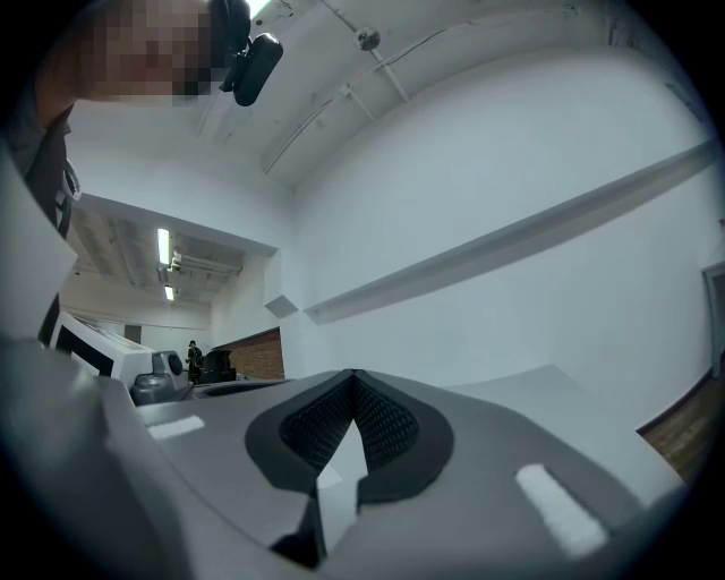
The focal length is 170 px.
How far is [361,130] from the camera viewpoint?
1.507 metres

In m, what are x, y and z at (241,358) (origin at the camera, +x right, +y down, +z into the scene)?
(-2.402, 1.501, 2.944)

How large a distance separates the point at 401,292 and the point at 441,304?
28.9cm

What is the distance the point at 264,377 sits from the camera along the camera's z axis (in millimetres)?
2306

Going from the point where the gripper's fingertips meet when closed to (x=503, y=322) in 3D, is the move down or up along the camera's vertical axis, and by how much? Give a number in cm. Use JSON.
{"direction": "down", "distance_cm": 15.5}

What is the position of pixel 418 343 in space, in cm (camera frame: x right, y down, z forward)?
(39.6, 38.7, 106.5)

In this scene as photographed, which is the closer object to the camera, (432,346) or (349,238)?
(432,346)

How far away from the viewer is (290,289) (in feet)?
5.136

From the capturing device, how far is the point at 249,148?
1600mm

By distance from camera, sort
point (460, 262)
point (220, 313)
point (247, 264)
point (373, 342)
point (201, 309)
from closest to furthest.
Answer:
1. point (460, 262)
2. point (373, 342)
3. point (247, 264)
4. point (220, 313)
5. point (201, 309)

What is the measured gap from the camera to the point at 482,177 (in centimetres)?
78.9

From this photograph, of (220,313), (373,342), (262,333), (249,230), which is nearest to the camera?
(373,342)

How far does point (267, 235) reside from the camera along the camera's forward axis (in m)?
1.649

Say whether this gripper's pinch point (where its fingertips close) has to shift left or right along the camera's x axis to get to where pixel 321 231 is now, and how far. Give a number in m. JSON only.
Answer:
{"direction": "left", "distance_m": 0.361}

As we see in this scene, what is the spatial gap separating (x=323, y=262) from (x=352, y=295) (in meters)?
0.407

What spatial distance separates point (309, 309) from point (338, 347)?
44.3 centimetres

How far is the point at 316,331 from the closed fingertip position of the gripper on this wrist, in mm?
1610

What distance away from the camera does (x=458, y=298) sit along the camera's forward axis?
0.963 m

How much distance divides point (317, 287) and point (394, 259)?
75.1cm

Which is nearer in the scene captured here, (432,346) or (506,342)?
(506,342)

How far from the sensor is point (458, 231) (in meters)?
0.860

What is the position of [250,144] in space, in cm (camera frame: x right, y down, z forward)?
(-134.8, -176.4, 154.9)

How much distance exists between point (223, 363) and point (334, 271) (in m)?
1.321

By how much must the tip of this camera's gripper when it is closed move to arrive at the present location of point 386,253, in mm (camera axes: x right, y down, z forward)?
(194, -270, 1015)

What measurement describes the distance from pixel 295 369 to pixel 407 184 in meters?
1.855

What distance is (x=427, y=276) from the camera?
3.613ft

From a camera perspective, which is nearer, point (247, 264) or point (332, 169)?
point (332, 169)
